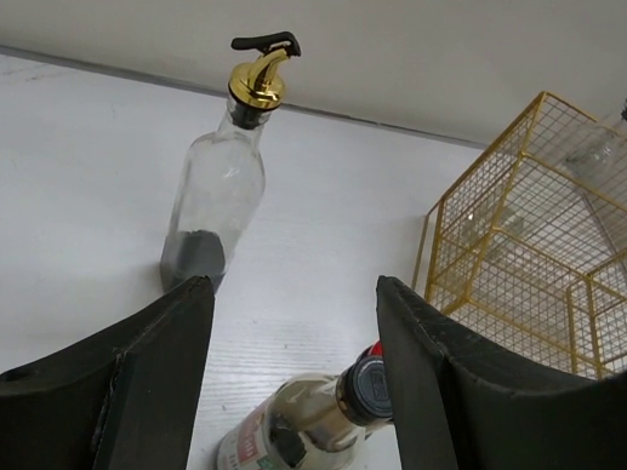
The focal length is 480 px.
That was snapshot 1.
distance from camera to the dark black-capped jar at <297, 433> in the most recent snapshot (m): 0.278
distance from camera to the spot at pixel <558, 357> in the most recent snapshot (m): 0.623
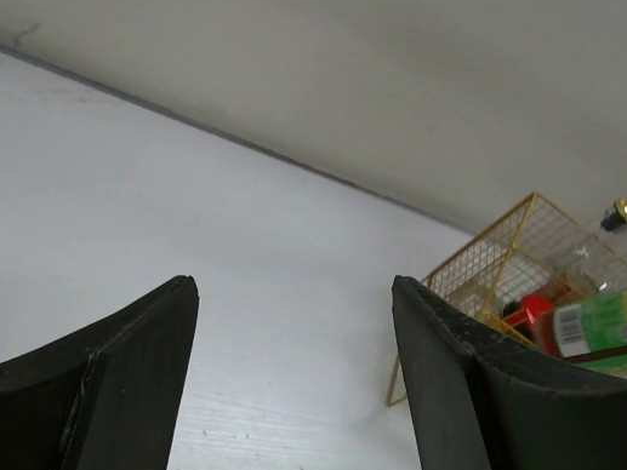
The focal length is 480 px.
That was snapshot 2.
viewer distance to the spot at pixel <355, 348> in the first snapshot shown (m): 0.522
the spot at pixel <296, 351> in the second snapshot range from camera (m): 0.554
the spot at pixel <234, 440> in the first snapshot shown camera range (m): 0.352
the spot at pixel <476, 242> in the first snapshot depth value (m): 0.530
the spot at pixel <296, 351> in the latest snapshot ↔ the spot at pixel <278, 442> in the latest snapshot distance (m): 0.106
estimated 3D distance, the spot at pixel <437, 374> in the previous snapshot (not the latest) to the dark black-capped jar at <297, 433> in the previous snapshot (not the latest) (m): 0.223
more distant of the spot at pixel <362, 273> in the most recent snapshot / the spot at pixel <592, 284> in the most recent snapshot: spot at pixel <362, 273> in the most recent snapshot
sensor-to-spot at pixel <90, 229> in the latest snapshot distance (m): 0.506
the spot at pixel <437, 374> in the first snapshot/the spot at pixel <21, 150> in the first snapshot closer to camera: spot at pixel <437, 374> in the first snapshot
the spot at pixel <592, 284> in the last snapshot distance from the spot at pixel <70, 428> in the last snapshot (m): 0.621
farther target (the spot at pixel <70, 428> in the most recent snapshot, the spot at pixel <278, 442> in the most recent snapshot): spot at pixel <278, 442> in the most recent snapshot
